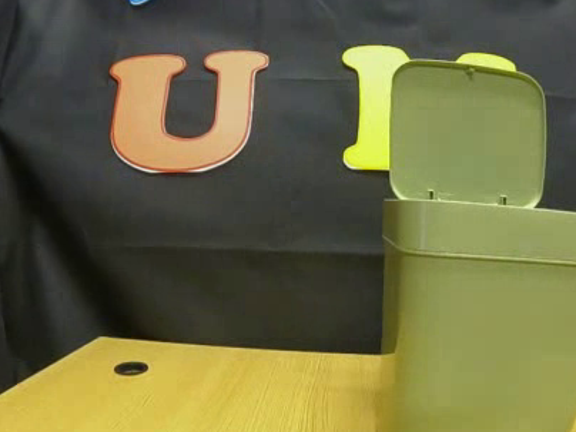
How much larger is the depth of point 208,104 than that of point 458,330? Give it in inches.
Answer:
20.5 inches
Find the depth of point 126,267. Give it in inches.
Answer:
31.1 inches
From point 208,104, how far is point 126,267? Give it in inches.
Answer:
14.6 inches
Compute the norm of the vector from point 100,277 to point 3,368. Give it in inches.
Answer:
11.8 inches
From where this photo was taken, how far away is point 3,368? Give it in inches.
Answer:
28.6 inches
i need the depth for point 569,173
Give it in inches.
Answer:
28.0 inches
